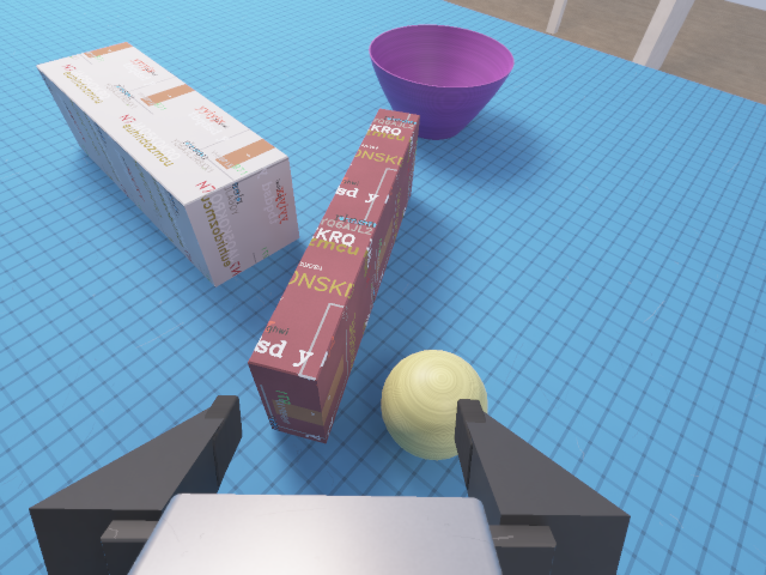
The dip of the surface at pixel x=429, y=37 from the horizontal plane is 70°.
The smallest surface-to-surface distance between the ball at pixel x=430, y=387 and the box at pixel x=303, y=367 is 2.5 centimetres.
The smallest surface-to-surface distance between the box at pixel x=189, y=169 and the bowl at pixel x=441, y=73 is 14.5 centimetres.
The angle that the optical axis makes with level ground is 50°.
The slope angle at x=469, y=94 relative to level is 72°.
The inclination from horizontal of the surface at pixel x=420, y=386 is 23°.
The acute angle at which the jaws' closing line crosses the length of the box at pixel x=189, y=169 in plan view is 45°.
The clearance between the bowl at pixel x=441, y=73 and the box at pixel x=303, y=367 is 5.7 centimetres.
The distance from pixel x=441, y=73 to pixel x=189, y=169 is 31.7 centimetres.
